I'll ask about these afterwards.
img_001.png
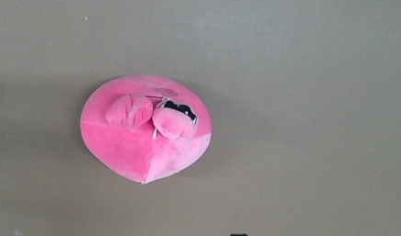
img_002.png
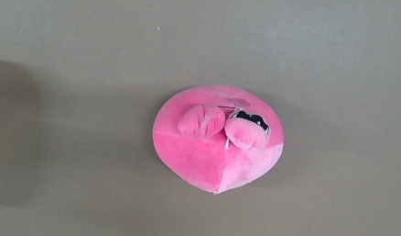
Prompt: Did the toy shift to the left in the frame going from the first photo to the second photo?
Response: no

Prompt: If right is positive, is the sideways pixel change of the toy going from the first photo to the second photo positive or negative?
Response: positive

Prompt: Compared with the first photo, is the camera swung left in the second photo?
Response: yes

